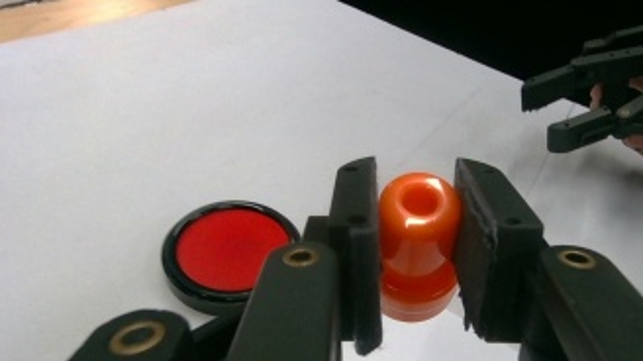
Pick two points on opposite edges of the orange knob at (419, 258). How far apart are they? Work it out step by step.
Actual size ≈ 3.8 cm
Edge pixels: (419, 173), (419, 320)
Size in the image = 320 - 173 = 147 px
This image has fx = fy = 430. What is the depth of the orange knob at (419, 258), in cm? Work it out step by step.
Depth = focal length * actual size / size in the image = 430 * 3.8 / 147 = 11.1 cm
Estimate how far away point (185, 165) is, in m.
0.27
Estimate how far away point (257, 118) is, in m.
0.32
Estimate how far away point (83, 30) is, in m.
0.35
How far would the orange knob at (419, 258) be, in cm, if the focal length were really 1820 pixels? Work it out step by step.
Depth = focal length * actual size / size in the image = 1820 * 3.8 / 147 = 47.0 cm
